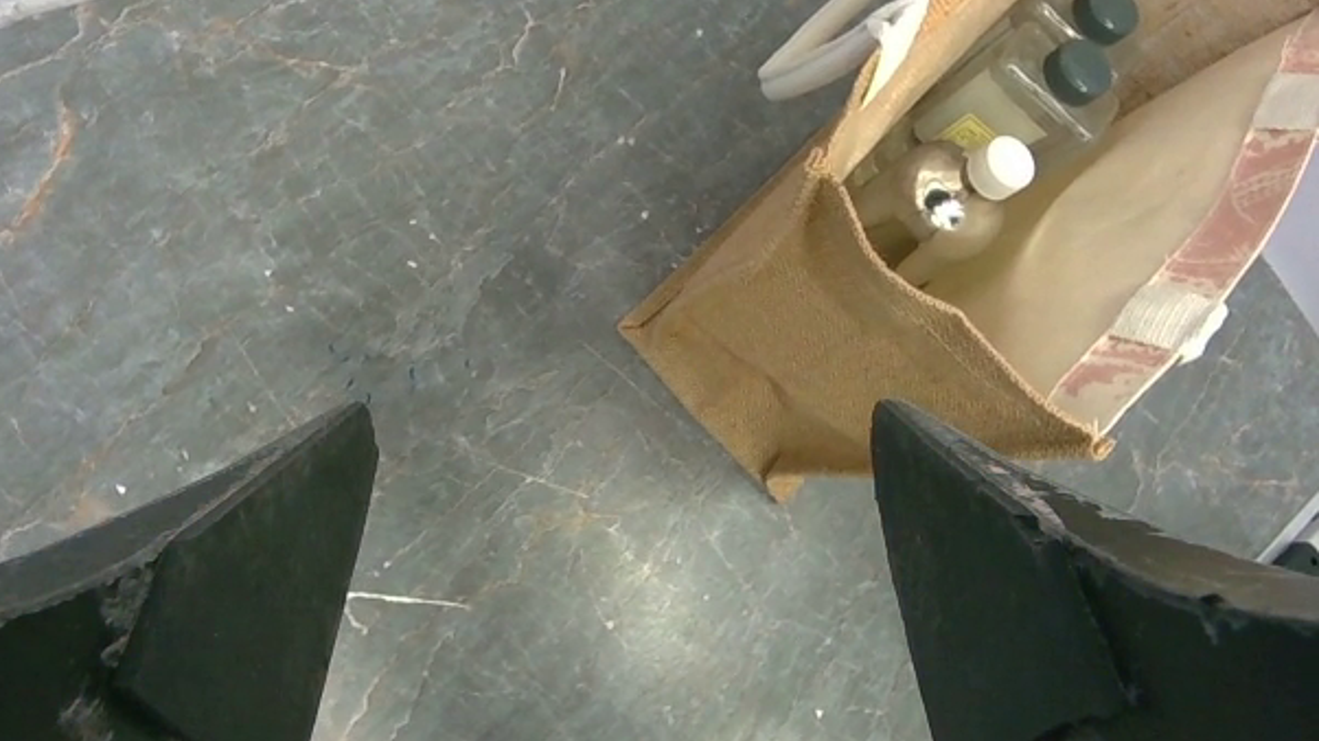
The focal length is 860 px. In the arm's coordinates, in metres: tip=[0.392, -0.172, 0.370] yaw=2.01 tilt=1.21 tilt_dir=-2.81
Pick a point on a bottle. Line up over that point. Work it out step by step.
Bottle: pixel (941, 191)
Spot straight below the gripper: (456, 529)
Gap right in the picture ~ 0.247 m
Gap up in the picture ~ 0.176 m
Picture right, in the arm's axes = (cos(yaw), sin(yaw)) = (cos(2.01), sin(2.01)) = (-0.425, 0.905)
Picture up, in the arm's axes = (-sin(yaw), cos(yaw)) = (-0.905, -0.425)
Move = gap right * picture right + gap up * picture up = 0.247 * (-0.425, 0.905) + 0.176 * (-0.905, -0.425) = (-0.264, 0.149) m
Goal = tip + move = (0.392, -0.172) + (-0.264, 0.149) = (0.128, -0.023) m
Length of the move = sqrt((-0.264)**2 + 0.149**2) = 0.303 m
Lined up before moving (within 0.02 m)? 0.303 >= 0.02, so no
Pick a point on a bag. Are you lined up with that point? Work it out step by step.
Bag: pixel (785, 329)
Spot straight below the gripper: (456, 529)
Gap right in the picture ~ 0.136 m
Gap up in the picture ~ 0.082 m
Picture right, in the arm's axes = (cos(yaw), sin(yaw)) = (cos(2.01), sin(2.01)) = (-0.425, 0.905)
Picture up, in the arm's axes = (-sin(yaw), cos(yaw)) = (-0.905, -0.425)
Move = gap right * picture right + gap up * picture up = 0.136 * (-0.425, 0.905) + 0.082 * (-0.905, -0.425) = (-0.132, 0.088) m
Goal = tip + move = (0.392, -0.172) + (-0.132, 0.088) = (0.260, -0.084) m
Length of the move = sqrt((-0.132)**2 + 0.088**2) = 0.159 m
Lined up (within 0.02 m)? 0.159 >= 0.02, so no
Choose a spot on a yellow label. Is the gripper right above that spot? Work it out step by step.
Yellow label: pixel (971, 126)
Spot straight below the gripper: (456, 529)
Gap right in the picture ~ 0.281 m
Gap up in the picture ~ 0.226 m
Picture right, in the arm's axes = (cos(yaw), sin(yaw)) = (cos(2.01), sin(2.01)) = (-0.425, 0.905)
Picture up, in the arm's axes = (-sin(yaw), cos(yaw)) = (-0.905, -0.425)
Move = gap right * picture right + gap up * picture up = 0.281 * (-0.425, 0.905) + 0.226 * (-0.905, -0.425) = (-0.324, 0.158) m
Goal = tip + move = (0.392, -0.172) + (-0.324, 0.158) = (0.068, -0.014) m
Length of the move = sqrt((-0.324)**2 + 0.158**2) = 0.360 m
Lined up (within 0.02 m)? 0.360 >= 0.02, so no
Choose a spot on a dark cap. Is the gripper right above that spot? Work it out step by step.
Dark cap: pixel (1079, 71)
Spot straight below the gripper: (456, 529)
Gap right in the picture ~ 0.304 m
Gap up in the picture ~ 0.229 m
Picture right, in the arm's axes = (cos(yaw), sin(yaw)) = (cos(2.01), sin(2.01)) = (-0.425, 0.905)
Picture up, in the arm's axes = (-sin(yaw), cos(yaw)) = (-0.905, -0.425)
Move = gap right * picture right + gap up * picture up = 0.304 * (-0.425, 0.905) + 0.229 * (-0.905, -0.425) = (-0.336, 0.178) m
Goal = tip + move = (0.392, -0.172) + (-0.336, 0.178) = (0.056, 0.006) m
Length of the move = sqrt((-0.336)**2 + 0.178**2) = 0.380 m
Lined up (within 0.02 m)? 0.380 >= 0.02, so no
